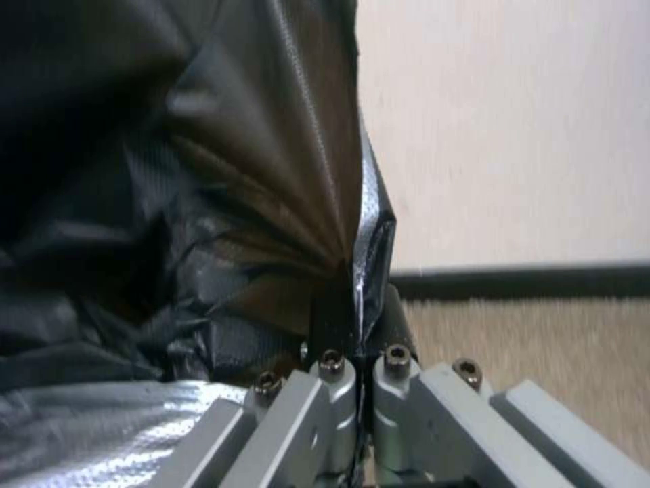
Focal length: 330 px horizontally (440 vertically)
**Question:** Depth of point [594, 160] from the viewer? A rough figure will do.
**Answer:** 418mm.

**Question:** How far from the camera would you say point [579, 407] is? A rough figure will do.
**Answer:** 407mm.

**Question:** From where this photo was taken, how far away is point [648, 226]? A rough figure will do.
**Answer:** 466mm.

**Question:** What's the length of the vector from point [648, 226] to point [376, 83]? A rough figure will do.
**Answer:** 430mm.

